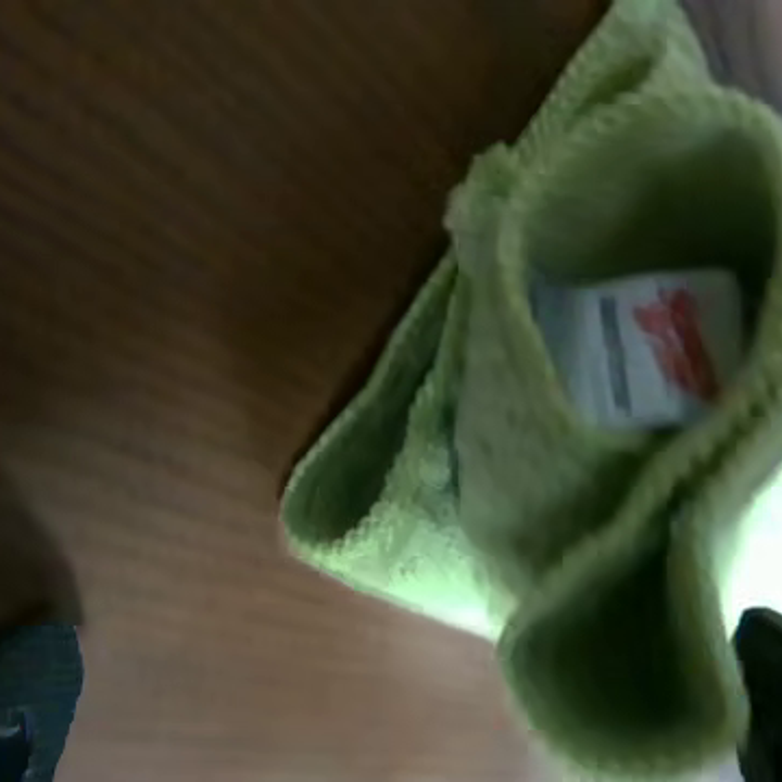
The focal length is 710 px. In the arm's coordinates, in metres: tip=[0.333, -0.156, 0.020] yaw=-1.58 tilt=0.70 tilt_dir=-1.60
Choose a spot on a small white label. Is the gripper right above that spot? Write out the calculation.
Small white label: at (641, 333)
Going straight down, the gripper lands at: (295, 557)
Error right in the image ~ 0.036 m
Error up in the image ~ 0.039 m
Image right, in the arm's axes = (cos(yaw), sin(yaw)) = (cos(-1.58), sin(-1.58)) = (-0.009, -1.000)
Image up, in the arm's axes = (-sin(yaw), cos(yaw)) = (1.000, -0.009)
Move = error right * image right + error up * image up = 0.036 * (-0.009, -1.000) + 0.039 * (1.000, -0.009) = (0.039, -0.036) m
New position = tip + move = (0.333, -0.156) + (0.039, -0.036) = (0.372, -0.192) m
Distance to move = sqrt(0.039**2 + (-0.036)**2) = 0.053 m
Lined up (within 0.02 m)? 0.053 >= 0.02, so no
